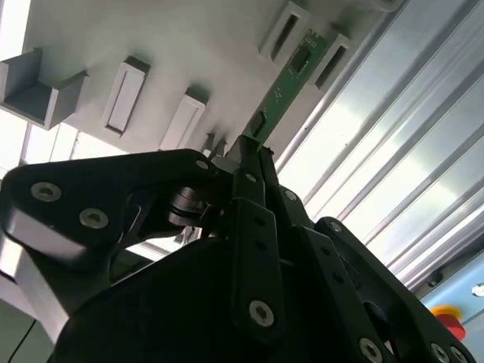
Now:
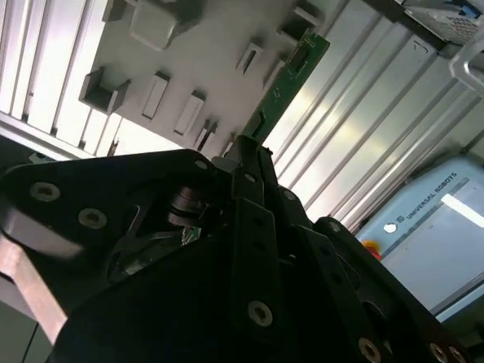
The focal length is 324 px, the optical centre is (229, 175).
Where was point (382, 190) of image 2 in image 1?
[466, 232]
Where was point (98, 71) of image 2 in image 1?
[28, 55]
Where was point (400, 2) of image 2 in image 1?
out of view
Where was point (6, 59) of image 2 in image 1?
out of view
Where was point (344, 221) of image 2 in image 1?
[404, 273]
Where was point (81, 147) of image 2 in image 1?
hidden
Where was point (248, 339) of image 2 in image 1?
on the gripper
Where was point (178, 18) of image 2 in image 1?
out of view
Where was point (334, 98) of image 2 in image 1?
[413, 98]
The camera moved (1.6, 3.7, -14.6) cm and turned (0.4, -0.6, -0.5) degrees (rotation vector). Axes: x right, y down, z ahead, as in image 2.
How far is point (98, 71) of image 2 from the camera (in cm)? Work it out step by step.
In image 1: (28, 55)
Lens distortion: small
Without the rotation = (28, 55) rotated by (-0.4, 0.6, 0.5) degrees = (34, 57)
Disparity in x = 34 - 98 = -64 px
Pixels from centre = 34 - 229 = -195 px
Depth = (focal length * move right - pixels from centre * move ahead) / disparity = (324 * 1.6 - (-195) * (-14.6)) / (-64) = (518.4 - 2847) / (-64) = -2328.6 / (-64) = 36.4 cm
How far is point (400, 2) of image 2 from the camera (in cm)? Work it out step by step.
In image 1: out of view, so can't triangulate
Estimated depth ≈ 31.5 cm
